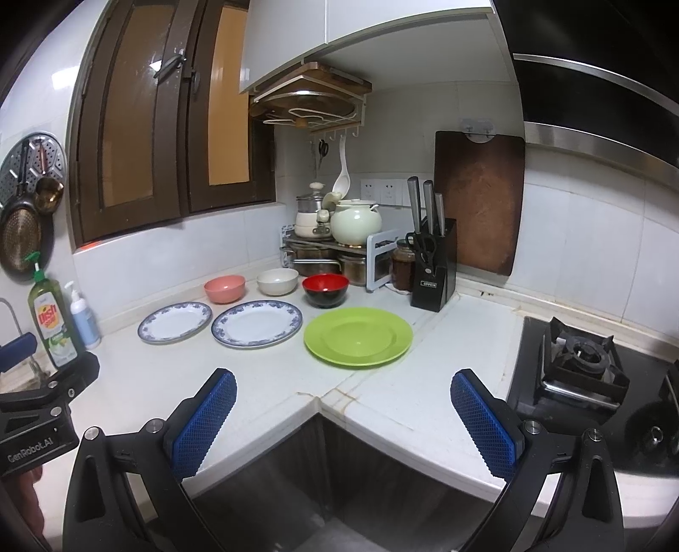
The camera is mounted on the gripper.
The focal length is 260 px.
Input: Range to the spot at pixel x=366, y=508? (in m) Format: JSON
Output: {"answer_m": 0.498}
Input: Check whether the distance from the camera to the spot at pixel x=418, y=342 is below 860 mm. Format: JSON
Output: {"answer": true}
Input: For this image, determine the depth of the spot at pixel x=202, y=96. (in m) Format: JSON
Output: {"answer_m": 0.594}
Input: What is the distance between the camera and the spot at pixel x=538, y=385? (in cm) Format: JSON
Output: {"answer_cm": 35.1}
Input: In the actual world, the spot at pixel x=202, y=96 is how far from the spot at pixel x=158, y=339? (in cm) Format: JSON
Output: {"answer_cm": 76.6}
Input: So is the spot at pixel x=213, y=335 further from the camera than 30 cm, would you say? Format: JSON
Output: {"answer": true}
